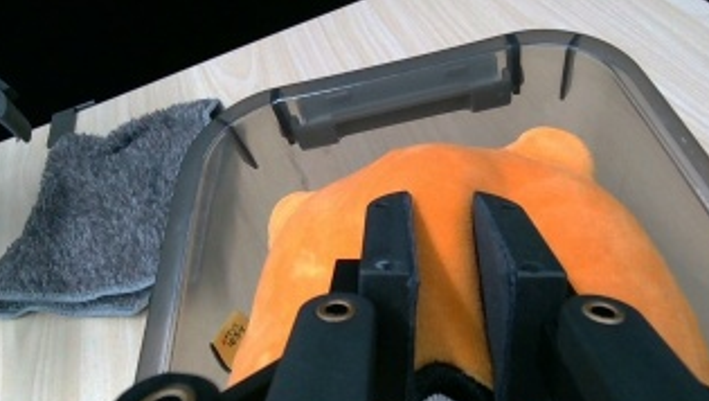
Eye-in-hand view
* **pixel (453, 221)–pixel (572, 43) distance (cm):** 11.5
* **pixel (485, 32) depth (cm):** 39.3
* **pixel (453, 221) camera depth (cm):** 9.9
* **pixel (97, 163) ↔ pixel (102, 309) distance (cm):** 10.4
* **farther of pixel (572, 43) and pixel (102, 309):** pixel (102, 309)
* **pixel (174, 314) distance from viewpoint (cm):** 14.3
